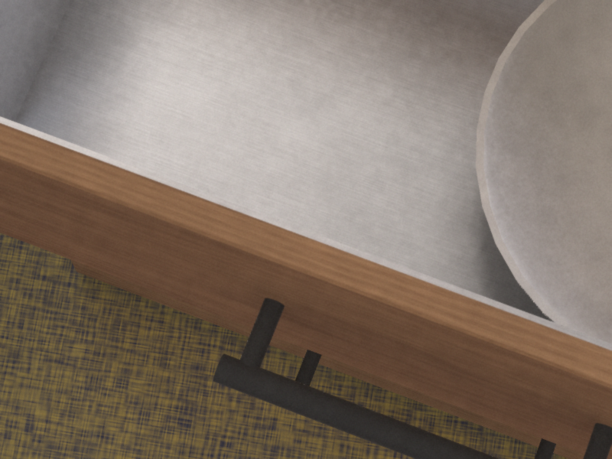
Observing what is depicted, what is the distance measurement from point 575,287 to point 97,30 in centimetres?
22.6

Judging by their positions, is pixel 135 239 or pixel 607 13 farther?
pixel 607 13

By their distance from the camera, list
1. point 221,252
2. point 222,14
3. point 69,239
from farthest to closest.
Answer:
point 222,14 > point 69,239 > point 221,252

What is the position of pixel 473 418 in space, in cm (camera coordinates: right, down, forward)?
(9.0, 10.2, 94.2)

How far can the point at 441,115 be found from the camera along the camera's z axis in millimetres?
724

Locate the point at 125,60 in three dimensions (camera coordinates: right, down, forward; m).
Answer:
(-0.076, -0.071, 0.732)

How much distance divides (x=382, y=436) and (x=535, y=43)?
173 mm

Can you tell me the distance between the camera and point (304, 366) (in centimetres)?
89.8

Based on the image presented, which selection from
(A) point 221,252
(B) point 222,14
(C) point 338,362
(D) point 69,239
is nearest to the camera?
(A) point 221,252

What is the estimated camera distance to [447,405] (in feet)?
3.074

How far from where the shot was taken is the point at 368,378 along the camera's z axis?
3.112ft

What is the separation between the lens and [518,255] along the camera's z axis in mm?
673

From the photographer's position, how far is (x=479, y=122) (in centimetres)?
66.5

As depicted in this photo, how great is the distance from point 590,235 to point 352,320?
0.132 meters

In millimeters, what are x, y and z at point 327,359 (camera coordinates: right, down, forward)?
(12, 71, 944)

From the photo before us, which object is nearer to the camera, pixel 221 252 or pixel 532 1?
pixel 221 252

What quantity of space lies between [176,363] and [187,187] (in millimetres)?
369

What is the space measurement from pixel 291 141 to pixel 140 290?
0.859 ft

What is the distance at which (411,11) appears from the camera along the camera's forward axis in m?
0.737

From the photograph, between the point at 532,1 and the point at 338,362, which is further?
the point at 338,362

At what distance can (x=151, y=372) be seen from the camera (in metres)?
0.971

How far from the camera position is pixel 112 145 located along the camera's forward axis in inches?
28.40

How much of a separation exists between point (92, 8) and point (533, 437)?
0.350m
